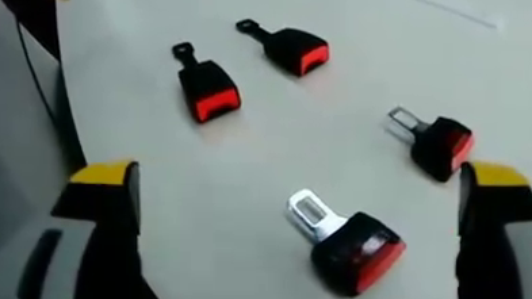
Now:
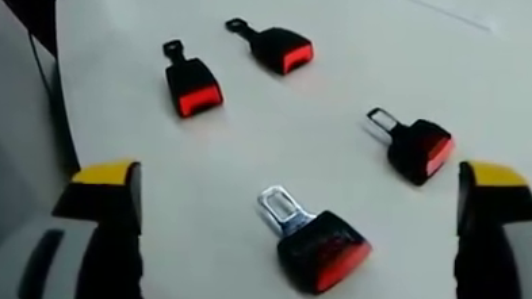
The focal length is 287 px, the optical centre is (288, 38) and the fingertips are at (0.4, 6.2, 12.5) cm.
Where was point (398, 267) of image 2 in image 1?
[429, 263]
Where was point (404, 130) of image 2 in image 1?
[426, 128]
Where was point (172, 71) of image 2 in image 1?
[185, 74]
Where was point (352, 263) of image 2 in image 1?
[388, 262]
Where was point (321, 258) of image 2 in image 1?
[359, 260]
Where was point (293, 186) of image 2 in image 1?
[320, 189]
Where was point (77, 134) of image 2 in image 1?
[85, 140]
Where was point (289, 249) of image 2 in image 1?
[325, 254]
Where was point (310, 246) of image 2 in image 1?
[346, 249]
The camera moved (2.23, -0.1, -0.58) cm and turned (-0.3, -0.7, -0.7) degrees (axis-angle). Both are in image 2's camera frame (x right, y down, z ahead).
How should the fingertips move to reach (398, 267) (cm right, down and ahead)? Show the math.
Same point in image 1: (429, 263)
Lens distortion: too large to triangulate
Estimated depth ~ 14.5 cm
Right of the camera ~ 8.0 cm
Down from the camera ~ 16.5 cm
From the fingertips = (right, down, depth) - fingertips = (8.0, 16.5, 14.5) - (0.4, 6.2, 12.5) = (7.6, 10.3, 2.0) cm
Would the fingertips close on that exact spot? no
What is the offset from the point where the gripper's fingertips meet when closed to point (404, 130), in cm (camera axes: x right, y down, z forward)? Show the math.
Same point in image 1: (426, 128)
Lens distortion: too large to triangulate
Estimated depth ~ 23.0 cm
Right of the camera ~ 10.3 cm
Down from the camera ~ 8.2 cm
From the fingertips = (right, down, depth) - fingertips = (10.3, 8.2, 23.0) - (0.4, 6.2, 12.5) = (9.9, 2.0, 10.5) cm
Would the fingertips close on that exact spot? no
